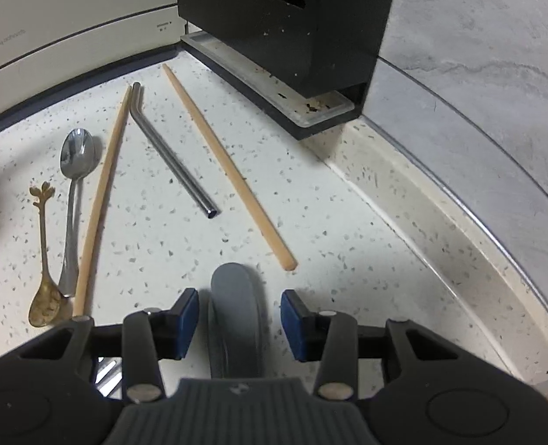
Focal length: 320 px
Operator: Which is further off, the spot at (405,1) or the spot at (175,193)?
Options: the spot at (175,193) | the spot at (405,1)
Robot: the spot at (175,193)
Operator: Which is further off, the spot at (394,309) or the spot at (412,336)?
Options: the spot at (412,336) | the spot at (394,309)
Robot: the spot at (394,309)
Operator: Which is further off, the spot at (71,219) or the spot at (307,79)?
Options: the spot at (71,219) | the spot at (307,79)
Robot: the spot at (71,219)
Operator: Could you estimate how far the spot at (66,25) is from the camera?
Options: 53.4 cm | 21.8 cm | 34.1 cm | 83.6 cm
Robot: 21.8 cm
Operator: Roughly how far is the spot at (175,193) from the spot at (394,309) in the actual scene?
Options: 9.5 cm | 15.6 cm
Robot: 15.6 cm
